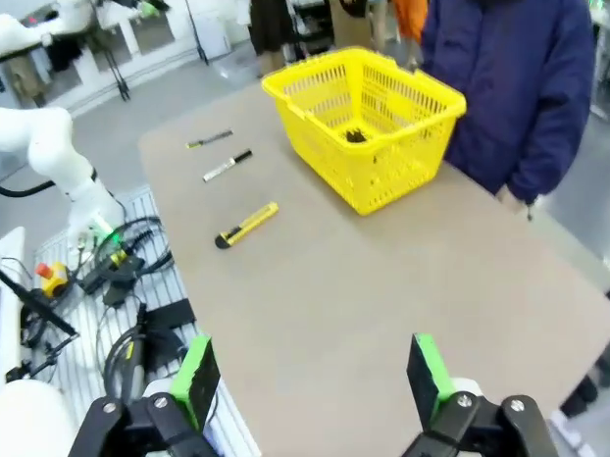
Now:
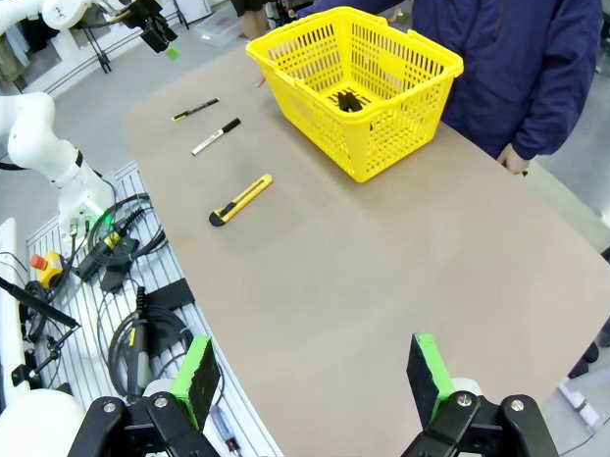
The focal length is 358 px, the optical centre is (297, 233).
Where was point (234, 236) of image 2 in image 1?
[239, 259]
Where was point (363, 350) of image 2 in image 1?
[357, 375]
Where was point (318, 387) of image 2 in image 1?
[310, 410]
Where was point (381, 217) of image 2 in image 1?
[382, 249]
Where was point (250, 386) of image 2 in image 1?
[243, 405]
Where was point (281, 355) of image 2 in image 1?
[276, 377]
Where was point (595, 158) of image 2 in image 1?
[599, 203]
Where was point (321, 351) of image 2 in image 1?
[315, 375]
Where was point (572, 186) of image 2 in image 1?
[575, 232]
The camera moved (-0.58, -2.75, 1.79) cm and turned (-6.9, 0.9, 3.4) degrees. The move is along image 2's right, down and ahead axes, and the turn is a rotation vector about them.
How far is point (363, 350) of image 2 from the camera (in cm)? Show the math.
Same point in image 1: (357, 375)
Lens distortion: too large to triangulate
Depth ≈ 48.3 cm
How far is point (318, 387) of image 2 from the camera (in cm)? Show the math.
Same point in image 1: (310, 410)
Lens distortion: too large to triangulate
Depth ≈ 47.6 cm
